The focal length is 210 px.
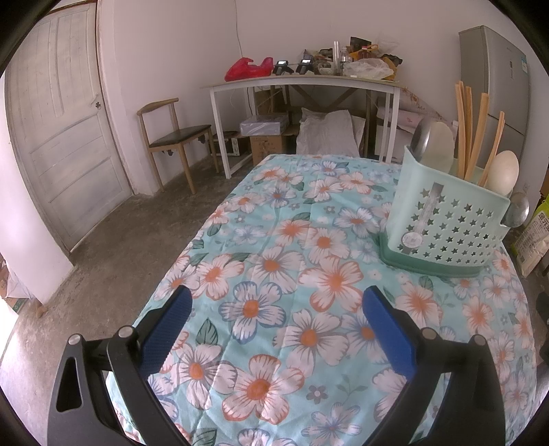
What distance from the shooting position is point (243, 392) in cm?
14.4

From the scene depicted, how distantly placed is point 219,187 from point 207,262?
1.302 metres

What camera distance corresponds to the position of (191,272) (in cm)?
25.6

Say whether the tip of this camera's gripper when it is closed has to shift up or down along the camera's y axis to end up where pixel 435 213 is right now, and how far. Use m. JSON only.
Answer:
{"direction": "up", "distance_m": 0.054}

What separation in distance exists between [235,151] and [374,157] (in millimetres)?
1275

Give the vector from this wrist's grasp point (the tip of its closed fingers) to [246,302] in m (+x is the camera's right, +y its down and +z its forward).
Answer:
(-0.030, 0.041, 0.084)

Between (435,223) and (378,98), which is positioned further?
(378,98)

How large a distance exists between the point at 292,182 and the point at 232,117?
2133 mm

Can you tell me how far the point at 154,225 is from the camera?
119.9cm

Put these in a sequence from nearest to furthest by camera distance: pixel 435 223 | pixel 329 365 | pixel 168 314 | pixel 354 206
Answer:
pixel 168 314 → pixel 329 365 → pixel 435 223 → pixel 354 206

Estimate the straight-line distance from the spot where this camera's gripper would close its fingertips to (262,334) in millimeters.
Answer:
85

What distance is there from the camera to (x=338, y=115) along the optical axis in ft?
4.565

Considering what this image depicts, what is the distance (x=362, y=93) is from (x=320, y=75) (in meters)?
1.013

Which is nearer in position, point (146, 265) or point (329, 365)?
point (329, 365)

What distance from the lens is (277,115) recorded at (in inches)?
59.10

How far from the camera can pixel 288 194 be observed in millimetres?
377

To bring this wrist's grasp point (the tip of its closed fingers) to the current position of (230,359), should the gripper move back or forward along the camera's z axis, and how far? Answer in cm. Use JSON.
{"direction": "forward", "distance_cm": 3.7}

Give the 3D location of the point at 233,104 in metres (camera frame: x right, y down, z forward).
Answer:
(-0.466, -1.421, 2.038)

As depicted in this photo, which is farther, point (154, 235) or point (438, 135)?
point (154, 235)

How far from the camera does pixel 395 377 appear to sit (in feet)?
0.448

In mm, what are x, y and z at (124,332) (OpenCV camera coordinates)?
(-58, 39, 59)

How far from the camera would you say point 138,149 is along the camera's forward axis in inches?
49.77

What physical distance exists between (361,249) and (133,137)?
1.646m

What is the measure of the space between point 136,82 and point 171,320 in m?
1.764

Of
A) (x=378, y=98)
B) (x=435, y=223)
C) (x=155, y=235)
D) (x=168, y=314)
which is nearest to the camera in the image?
(x=168, y=314)

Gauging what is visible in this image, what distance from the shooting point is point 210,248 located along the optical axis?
0.289 meters

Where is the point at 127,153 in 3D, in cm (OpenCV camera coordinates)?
(-117.5, -61.5, 129.3)
